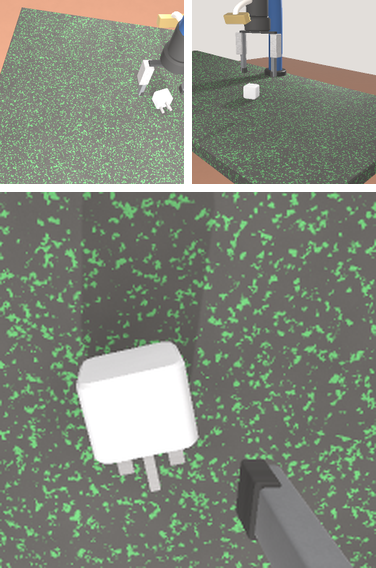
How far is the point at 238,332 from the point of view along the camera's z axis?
0.745 ft

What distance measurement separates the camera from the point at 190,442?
19.6 cm

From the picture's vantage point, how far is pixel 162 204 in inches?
8.20

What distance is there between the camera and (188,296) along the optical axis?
22.0 centimetres

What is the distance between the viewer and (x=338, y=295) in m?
0.228
